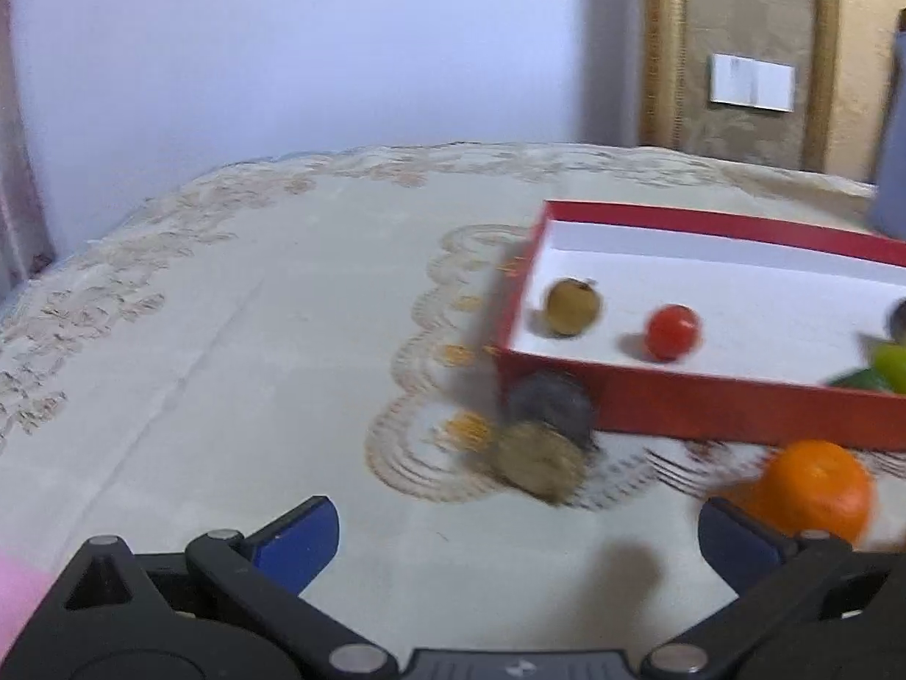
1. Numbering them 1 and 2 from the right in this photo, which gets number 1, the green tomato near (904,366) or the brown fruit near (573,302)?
the green tomato
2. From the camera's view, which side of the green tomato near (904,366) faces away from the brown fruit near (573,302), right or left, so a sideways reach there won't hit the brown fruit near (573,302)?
right
